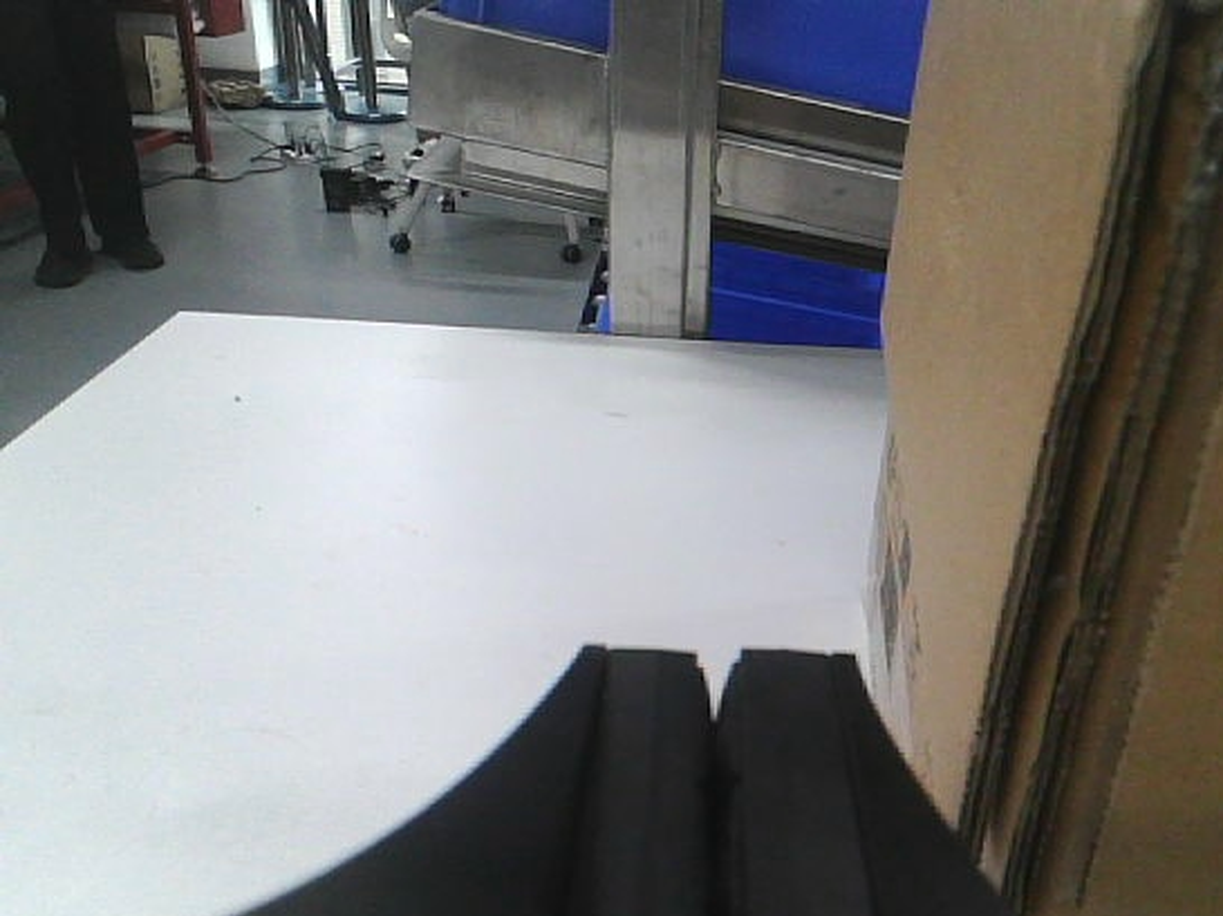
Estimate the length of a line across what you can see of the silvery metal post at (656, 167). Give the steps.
Real size ≈ 5.9 cm
Edges: (610, 167), (711, 167)
Size in pixels = 711 − 610 = 101 px
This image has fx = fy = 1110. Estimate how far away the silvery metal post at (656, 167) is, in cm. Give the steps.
Distance = focal length × real size ÷ size in pixels = 1110 × 5.9 ÷ 101 = 64.8 cm
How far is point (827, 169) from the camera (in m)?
0.667
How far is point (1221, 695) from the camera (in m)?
0.138
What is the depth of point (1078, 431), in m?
0.135
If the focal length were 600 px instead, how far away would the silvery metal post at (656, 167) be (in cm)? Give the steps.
Distance = focal length × real size ÷ size in pixels = 600 × 5.9 ÷ 101 = 35.0 cm
